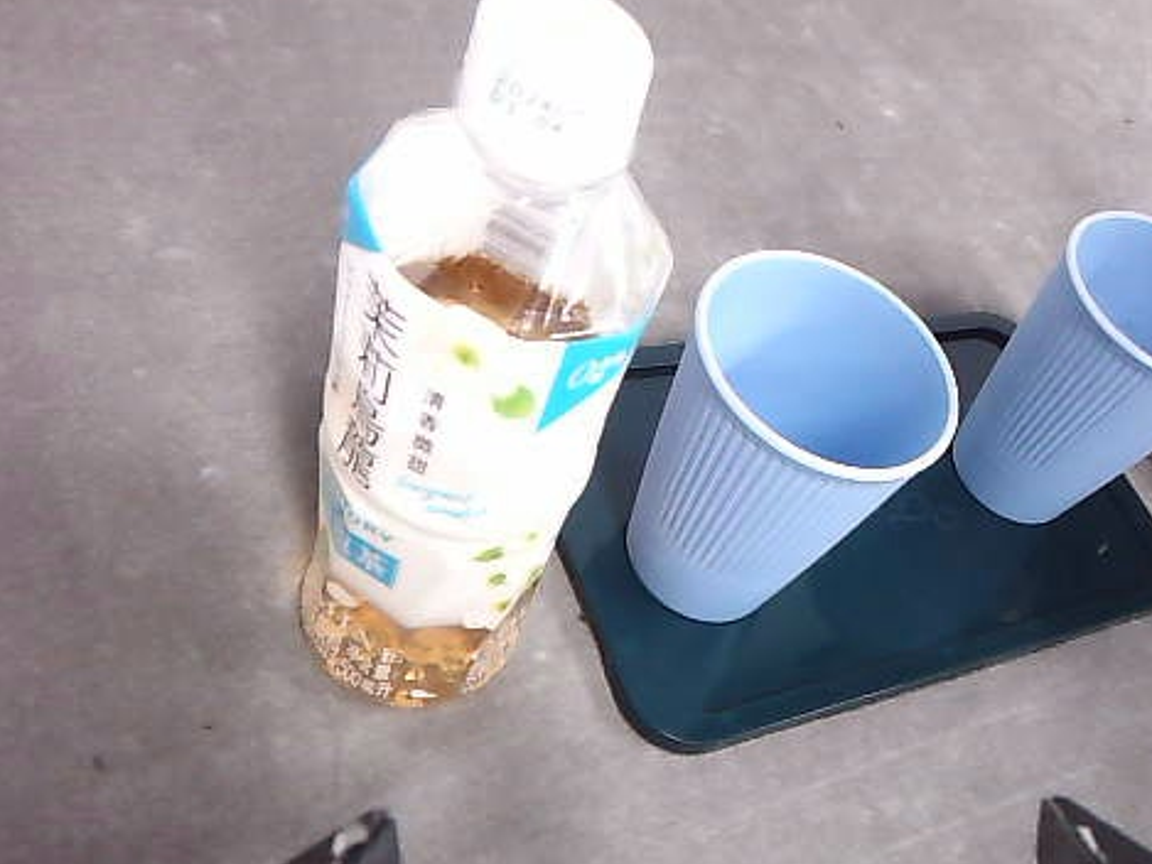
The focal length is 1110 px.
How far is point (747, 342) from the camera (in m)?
0.348
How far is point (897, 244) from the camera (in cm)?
53.5
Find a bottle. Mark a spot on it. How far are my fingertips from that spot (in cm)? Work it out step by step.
Where the fingertips would meet: pixel (730, 839), depth ~ 12.3 cm
Bottle: pixel (502, 263), depth ~ 20.4 cm
Forward = object depth - fingertip depth = 20.4 - 12.3 = 8.1 cm
Right of the fingertips ~ -4.1 cm
Down from the fingertips ~ -8.6 cm
Distance = sqrt(forward**2 + right**2 + down**2) = sqrt(8.1**2 + (-4.1)**2 + (-8.6)**2) = 12.5 cm
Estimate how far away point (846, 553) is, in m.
0.419
